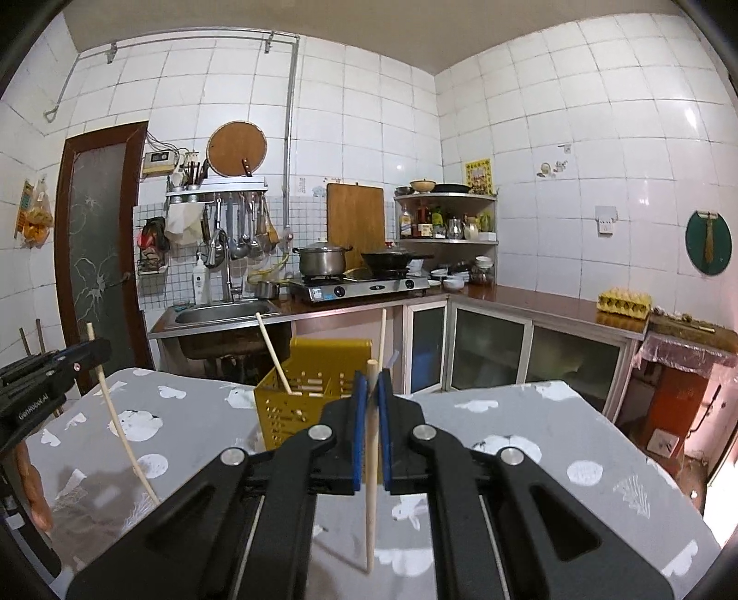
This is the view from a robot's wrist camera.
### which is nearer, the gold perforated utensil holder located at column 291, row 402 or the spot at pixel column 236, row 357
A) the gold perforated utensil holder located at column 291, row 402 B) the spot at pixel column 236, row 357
A) the gold perforated utensil holder located at column 291, row 402

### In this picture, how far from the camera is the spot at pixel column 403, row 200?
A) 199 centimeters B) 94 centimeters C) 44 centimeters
A) 199 centimeters

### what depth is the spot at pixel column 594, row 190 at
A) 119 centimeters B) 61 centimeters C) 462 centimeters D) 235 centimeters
A) 119 centimeters

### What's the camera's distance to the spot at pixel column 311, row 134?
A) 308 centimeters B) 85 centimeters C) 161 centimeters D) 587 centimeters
C) 161 centimeters

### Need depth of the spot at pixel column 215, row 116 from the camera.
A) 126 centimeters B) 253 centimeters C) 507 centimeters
A) 126 centimeters

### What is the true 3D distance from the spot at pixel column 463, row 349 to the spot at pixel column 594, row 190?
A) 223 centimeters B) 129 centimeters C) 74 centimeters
B) 129 centimeters

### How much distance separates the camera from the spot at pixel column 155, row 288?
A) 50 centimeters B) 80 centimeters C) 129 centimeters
C) 129 centimeters

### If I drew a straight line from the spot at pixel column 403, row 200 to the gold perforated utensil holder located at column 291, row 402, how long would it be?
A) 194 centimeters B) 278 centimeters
A) 194 centimeters

